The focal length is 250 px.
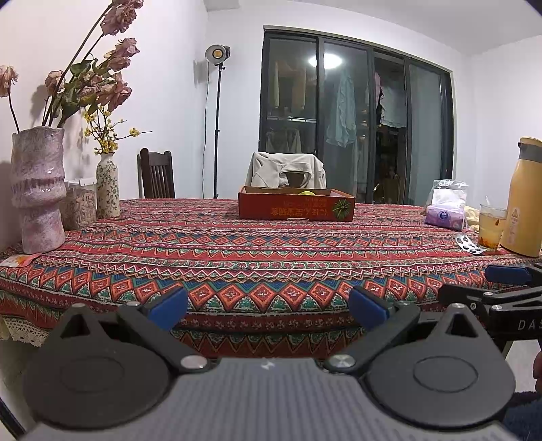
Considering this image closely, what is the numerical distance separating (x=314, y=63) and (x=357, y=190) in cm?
148.1

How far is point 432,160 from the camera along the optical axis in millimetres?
2394

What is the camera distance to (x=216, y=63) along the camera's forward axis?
1774 millimetres

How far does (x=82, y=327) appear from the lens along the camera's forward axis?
72mm

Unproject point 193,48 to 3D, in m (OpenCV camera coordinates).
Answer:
(-0.618, -1.456, 1.633)

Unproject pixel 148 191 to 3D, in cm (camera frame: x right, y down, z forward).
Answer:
(-56.6, -16.2, 108.8)

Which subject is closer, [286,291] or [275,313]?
[275,313]

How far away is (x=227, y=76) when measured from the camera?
78.14 inches

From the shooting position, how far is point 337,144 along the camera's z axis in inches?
106.35

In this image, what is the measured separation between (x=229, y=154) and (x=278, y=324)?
2.029 meters

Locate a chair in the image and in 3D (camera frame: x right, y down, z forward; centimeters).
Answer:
(296, 179), at (17.9, -30.2, 163.7)

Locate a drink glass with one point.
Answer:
[491,226]

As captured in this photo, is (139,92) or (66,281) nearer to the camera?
(66,281)

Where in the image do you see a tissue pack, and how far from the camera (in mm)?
[444, 215], 649 mm

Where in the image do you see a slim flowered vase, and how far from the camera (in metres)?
[107,185], 0.601 metres

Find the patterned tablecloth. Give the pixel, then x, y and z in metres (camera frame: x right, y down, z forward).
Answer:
[237,258], at (-0.049, 0.050, 0.391)

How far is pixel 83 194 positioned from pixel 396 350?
2.226 feet

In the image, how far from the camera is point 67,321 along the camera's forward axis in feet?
0.215

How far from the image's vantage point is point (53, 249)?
0.351 meters

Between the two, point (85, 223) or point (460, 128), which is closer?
point (85, 223)

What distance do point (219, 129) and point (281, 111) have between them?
68.2cm

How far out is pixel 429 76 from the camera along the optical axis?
85.11 inches
